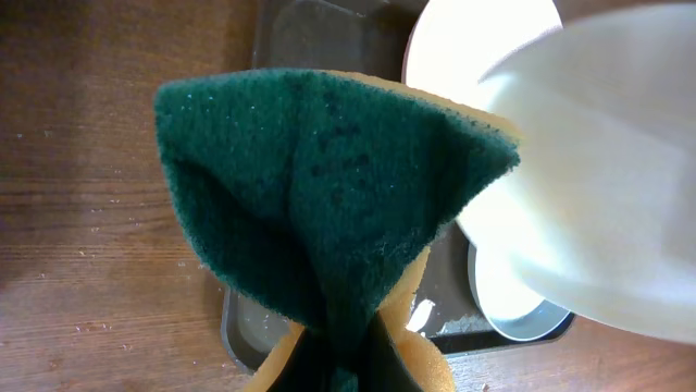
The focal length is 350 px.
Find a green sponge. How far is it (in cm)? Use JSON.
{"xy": [324, 167], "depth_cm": 7.6}
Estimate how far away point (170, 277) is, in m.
0.240
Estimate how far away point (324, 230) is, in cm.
7.7
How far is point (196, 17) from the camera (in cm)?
23.7
